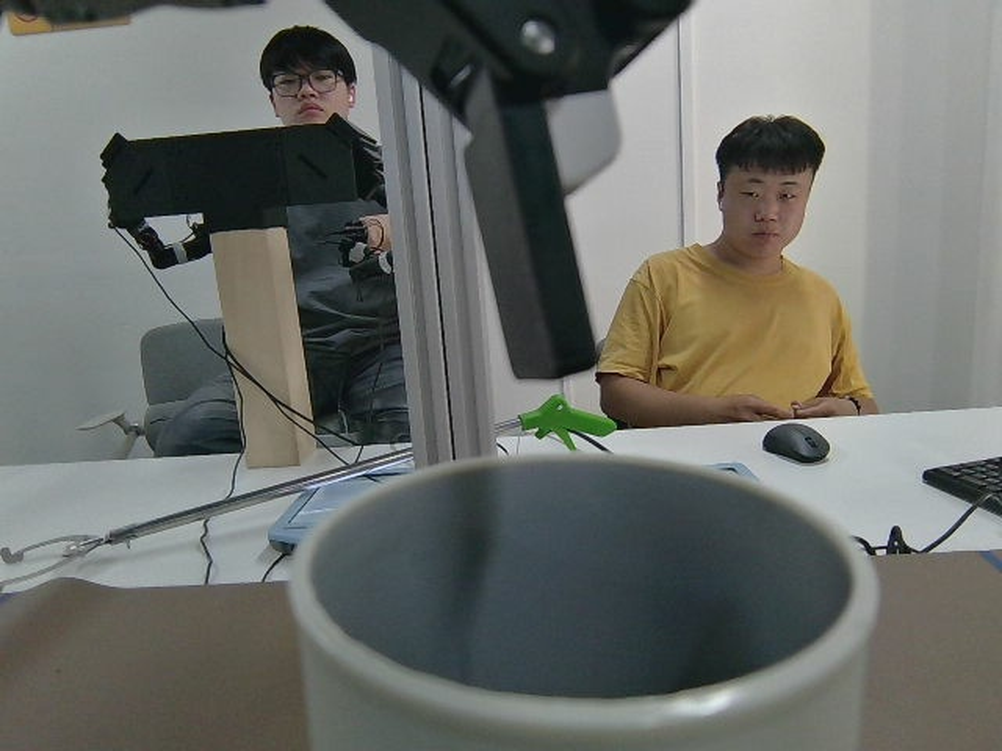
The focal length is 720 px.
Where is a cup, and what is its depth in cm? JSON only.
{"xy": [583, 603], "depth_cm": 14.7}
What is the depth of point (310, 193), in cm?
112.1
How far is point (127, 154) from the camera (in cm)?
112.9
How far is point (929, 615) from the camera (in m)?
0.486
